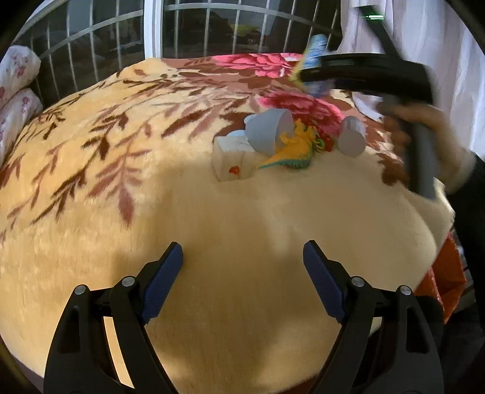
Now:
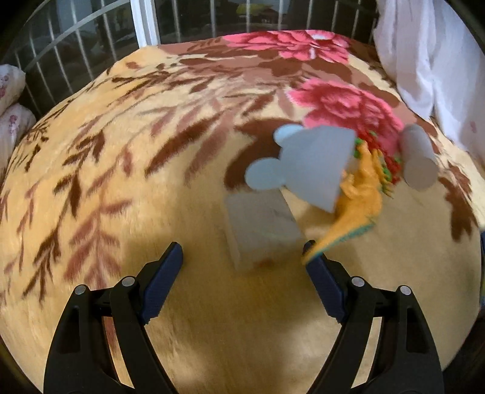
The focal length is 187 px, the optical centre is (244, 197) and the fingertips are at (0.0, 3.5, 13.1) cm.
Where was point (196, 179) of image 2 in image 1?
[195, 140]
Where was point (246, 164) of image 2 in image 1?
[225, 133]
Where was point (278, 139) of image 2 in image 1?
[245, 121]
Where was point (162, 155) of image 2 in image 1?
[173, 127]
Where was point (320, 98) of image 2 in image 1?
[279, 102]
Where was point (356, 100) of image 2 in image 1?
[308, 104]
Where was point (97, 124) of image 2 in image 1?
[118, 109]
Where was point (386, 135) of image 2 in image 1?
[328, 125]
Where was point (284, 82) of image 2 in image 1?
[255, 92]
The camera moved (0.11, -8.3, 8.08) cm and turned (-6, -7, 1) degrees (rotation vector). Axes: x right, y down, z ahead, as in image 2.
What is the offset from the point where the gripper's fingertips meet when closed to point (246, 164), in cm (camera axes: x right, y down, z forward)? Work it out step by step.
Same point in image 1: (225, 133)
Lens distortion: small
With the camera's turn undone = (225, 133) rotated by (6, 7, -1) degrees = (246, 111)
Disparity in y = 111 - 164 = -53 px
Pixels from centre = 111 - 197 = -86 px
Depth = (focal length × move down - pixels from centre × move ahead) / disparity = (187 × (-8.3) - (-86) × 8.08) / (-53) = (-1552.1 - (-694.88)) / (-53) = -857.22 / (-53) = 16.2 cm
Right of the camera = (x - centre x) × depth / focal length = (246 - 244) × 16.2 / 187 = 0.2 cm
Down from the camera = (y - centre y) × depth / focal length = (164 - 197) × 16.2 / 187 = -2.9 cm
Offset = (right, down, depth) - fingertips = (0.2, -2.9, 16.2) - (0.0, 3.5, 13.1) = (0.2, -6.4, 3.1) cm
Between the fingers? no
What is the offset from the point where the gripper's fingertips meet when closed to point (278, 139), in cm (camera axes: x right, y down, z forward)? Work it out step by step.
Same point in image 1: (245, 121)
Lens distortion: too large to triangulate
Depth by eye ≈ 15.3 cm
Right of the camera ≈ 2.9 cm
Down from the camera ≈ -4.9 cm
Offset = (right, down, depth) - fingertips = (2.9, -4.9, 15.3) - (0.0, 3.5, 13.1) = (2.9, -8.4, 2.2) cm
Between the fingers? no
